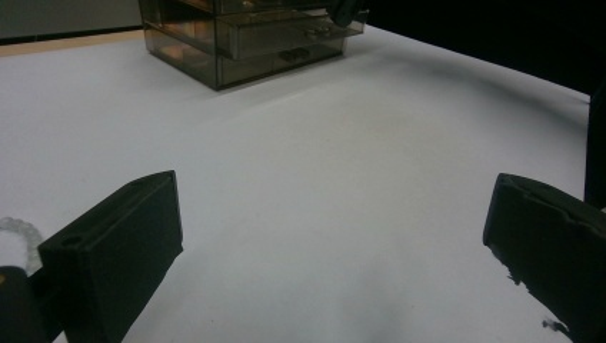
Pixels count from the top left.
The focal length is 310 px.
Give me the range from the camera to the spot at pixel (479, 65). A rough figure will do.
roughly 523 mm
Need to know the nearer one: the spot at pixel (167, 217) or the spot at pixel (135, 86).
the spot at pixel (167, 217)
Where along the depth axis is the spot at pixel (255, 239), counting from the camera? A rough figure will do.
roughly 177 mm
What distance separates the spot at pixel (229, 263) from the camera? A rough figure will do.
roughly 162 mm
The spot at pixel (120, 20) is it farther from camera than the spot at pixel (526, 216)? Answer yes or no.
yes
